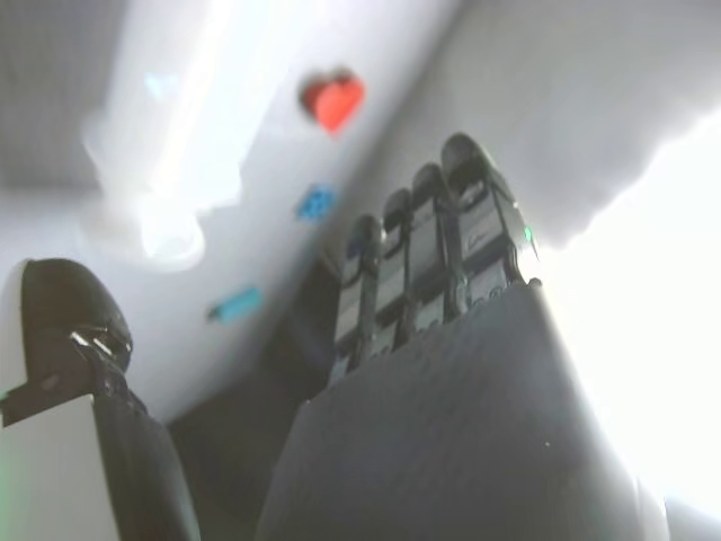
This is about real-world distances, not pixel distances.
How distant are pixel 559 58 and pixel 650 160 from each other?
156 mm

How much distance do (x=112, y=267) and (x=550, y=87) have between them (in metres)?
0.48

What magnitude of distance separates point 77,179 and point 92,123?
0.141 feet

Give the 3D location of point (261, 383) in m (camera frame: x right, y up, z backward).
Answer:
(-0.265, -0.205, -0.794)

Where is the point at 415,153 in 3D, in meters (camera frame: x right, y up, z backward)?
(0.040, 0.182, -0.503)

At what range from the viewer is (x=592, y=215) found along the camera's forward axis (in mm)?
465

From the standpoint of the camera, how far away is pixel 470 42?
43.4 centimetres

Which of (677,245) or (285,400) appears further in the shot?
(285,400)

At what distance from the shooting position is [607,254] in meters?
0.48

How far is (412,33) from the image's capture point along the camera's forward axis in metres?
0.37

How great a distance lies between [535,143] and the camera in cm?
45.4

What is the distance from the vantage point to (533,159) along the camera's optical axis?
461mm

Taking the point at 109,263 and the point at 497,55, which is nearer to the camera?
the point at 109,263

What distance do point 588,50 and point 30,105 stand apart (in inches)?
19.16

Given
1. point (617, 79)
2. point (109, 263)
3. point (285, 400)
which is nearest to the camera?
point (109, 263)

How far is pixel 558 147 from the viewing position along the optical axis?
0.45 meters

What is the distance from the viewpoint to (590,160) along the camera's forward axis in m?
0.44

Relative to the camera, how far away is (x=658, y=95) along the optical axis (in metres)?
0.39

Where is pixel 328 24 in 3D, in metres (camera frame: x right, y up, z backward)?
(-0.043, 0.199, -0.279)

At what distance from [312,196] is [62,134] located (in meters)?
0.27

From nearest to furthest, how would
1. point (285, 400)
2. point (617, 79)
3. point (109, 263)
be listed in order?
1. point (109, 263)
2. point (617, 79)
3. point (285, 400)

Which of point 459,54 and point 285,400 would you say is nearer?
point 459,54

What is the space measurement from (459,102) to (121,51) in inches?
14.66
